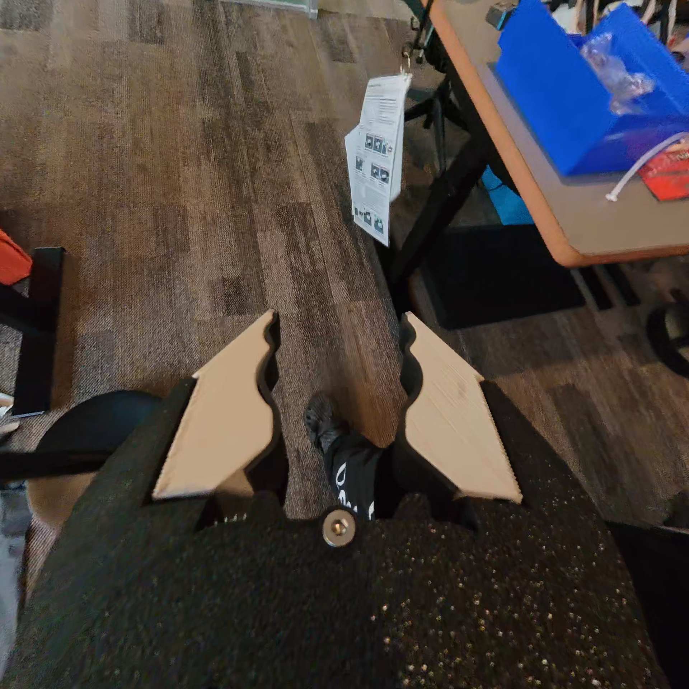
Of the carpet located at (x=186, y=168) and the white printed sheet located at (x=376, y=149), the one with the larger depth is the carpet.
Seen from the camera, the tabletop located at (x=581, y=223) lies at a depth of 437 mm.
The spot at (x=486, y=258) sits 1324 mm from the camera.
